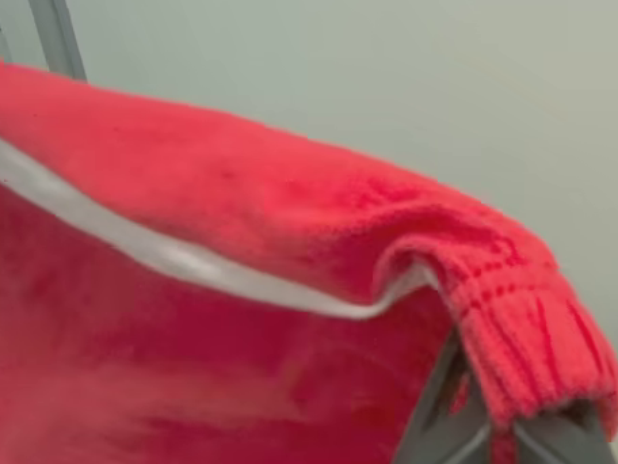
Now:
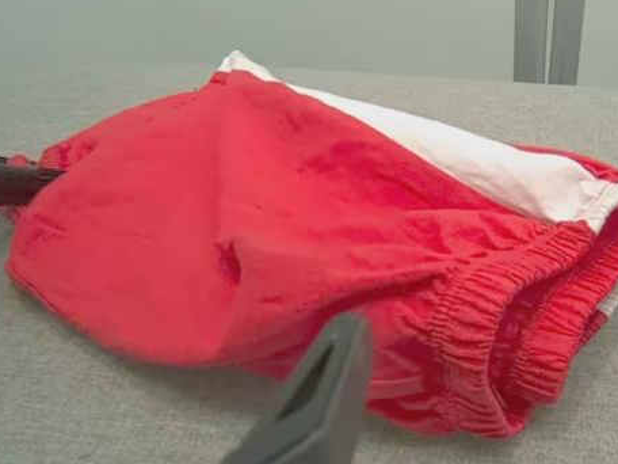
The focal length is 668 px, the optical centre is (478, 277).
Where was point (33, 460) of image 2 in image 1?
out of view
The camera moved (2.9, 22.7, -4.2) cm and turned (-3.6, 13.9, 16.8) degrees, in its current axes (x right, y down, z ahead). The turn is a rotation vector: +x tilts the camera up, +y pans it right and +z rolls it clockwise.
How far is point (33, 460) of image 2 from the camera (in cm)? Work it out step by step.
Same point in image 1: out of view, so can't triangulate
Depth by eye: about 21.8 cm
